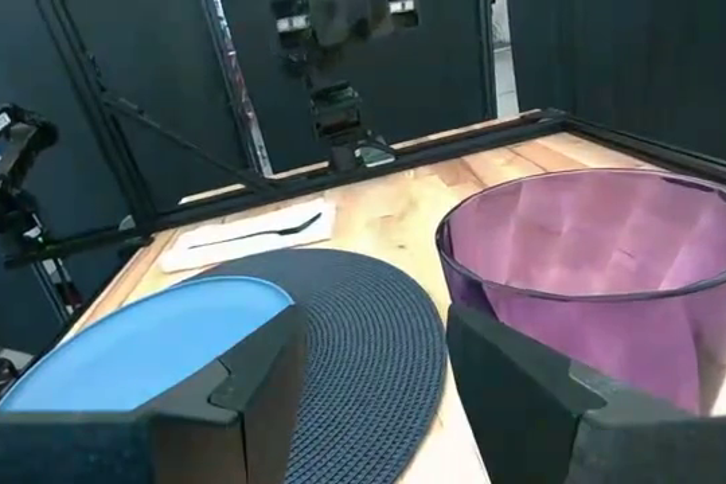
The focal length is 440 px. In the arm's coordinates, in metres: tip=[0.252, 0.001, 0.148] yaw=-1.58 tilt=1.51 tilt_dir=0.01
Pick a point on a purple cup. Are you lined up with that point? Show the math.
Purple cup: at (602, 256)
Spot straight below the gripper: below the image
Gap right in the image ~ 0.089 m
Gap up in the image ~ 0.065 m
Image right, in the arm's axes = (cos(yaw), sin(yaw)) = (cos(-1.58), sin(-1.58)) = (-0.009, -1.000)
Image up, in the arm's axes = (-sin(yaw), cos(yaw)) = (1.000, -0.009)
Move = gap right * image right + gap up * image up = 0.089 * (-0.009, -1.000) + 0.065 * (1.000, -0.009) = (0.064, -0.090) m
Goal = tip + move = (0.252, 0.001) + (0.064, -0.090) = (0.316, -0.089) m
Length of the move = sqrt(0.064**2 + (-0.090)**2) = 0.110 m
Lined up (within 0.02 m)? 0.110 >= 0.02, so no
